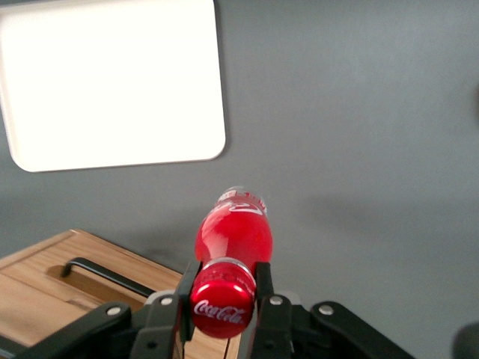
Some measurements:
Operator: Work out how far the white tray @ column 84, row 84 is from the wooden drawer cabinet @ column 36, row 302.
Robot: The white tray @ column 84, row 84 and the wooden drawer cabinet @ column 36, row 302 are 33.3cm apart.
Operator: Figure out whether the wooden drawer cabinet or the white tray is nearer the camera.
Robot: Depth-wise, of the white tray and the wooden drawer cabinet, the nearer is the wooden drawer cabinet.
